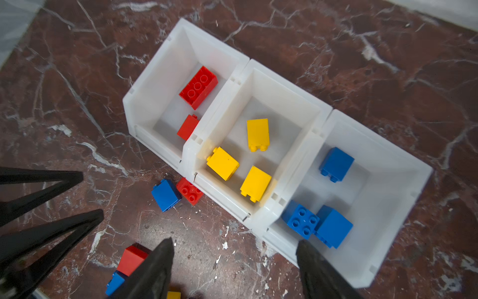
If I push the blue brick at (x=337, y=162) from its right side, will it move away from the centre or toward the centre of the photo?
toward the centre
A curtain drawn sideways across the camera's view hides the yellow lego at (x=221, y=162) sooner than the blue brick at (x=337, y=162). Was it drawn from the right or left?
left
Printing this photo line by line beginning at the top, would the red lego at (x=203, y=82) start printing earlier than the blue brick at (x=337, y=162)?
yes
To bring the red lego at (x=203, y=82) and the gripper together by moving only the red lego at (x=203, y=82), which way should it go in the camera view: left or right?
right
